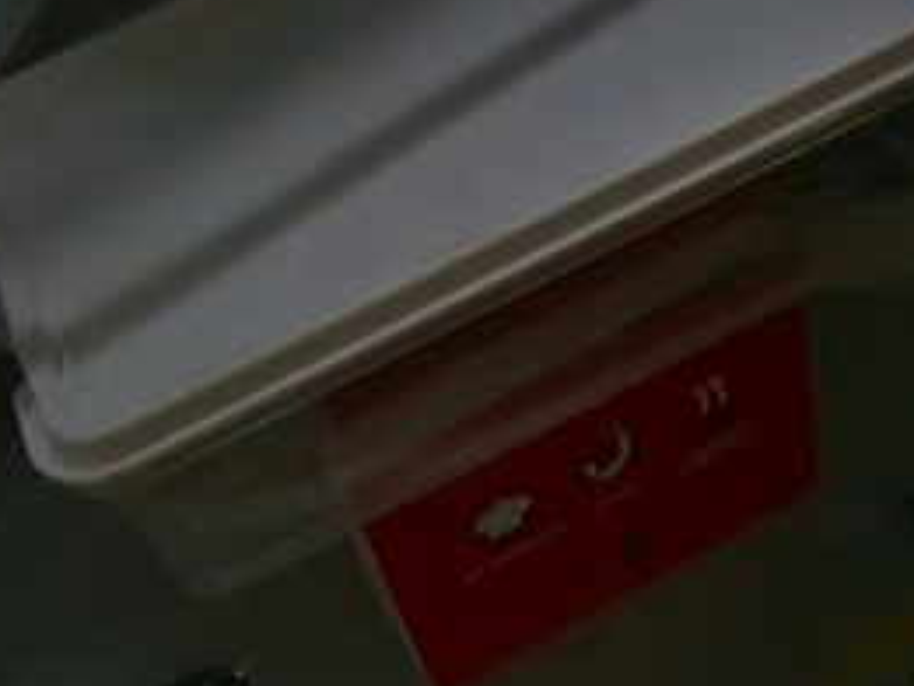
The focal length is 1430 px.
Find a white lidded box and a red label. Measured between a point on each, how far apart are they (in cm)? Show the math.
White lidded box: at (478, 68), depth ~ 28.6 cm
Red label: at (604, 491), depth ~ 31.2 cm
Difference in the image plane ~ 8.8 cm
Depth difference = 31.2 - 28.6 = 2.6 cm
Straight-line distance = sqrt(difference in the image plane**2 + depth difference**2) = sqrt(8.8**2 + 2.6**2) = 9.2 cm
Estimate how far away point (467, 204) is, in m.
0.257
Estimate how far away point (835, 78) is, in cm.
25.9
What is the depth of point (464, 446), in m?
0.276
